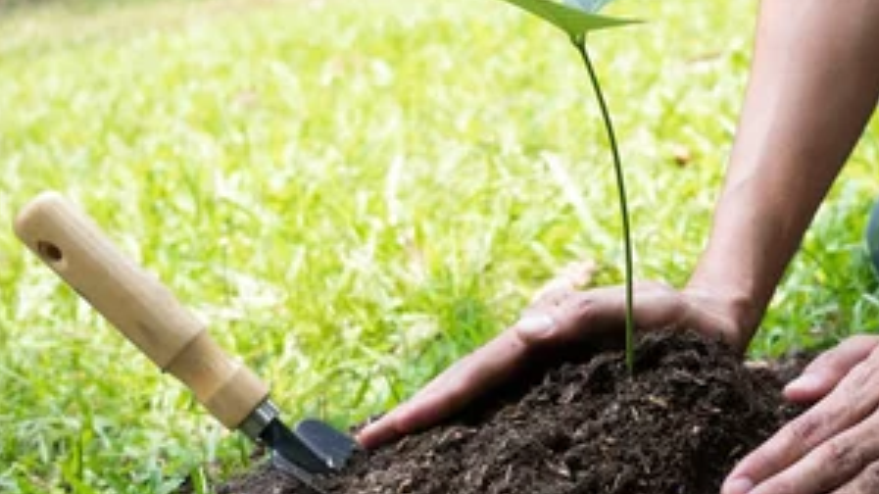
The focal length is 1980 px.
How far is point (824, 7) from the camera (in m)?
1.131
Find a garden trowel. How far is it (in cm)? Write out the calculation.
Position in the image: (171, 336)
Endpoints: (24, 207), (336, 471)
Apparent size = sqrt((336 - 24)^2 + (471 - 207)^2) = 409 px
Actual size: about 19.7 cm
Depth = focal length * actual size / apparent size = 1980 * 19.7 / 409 = 95.4 cm
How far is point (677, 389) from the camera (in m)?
0.988
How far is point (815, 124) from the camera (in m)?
1.109
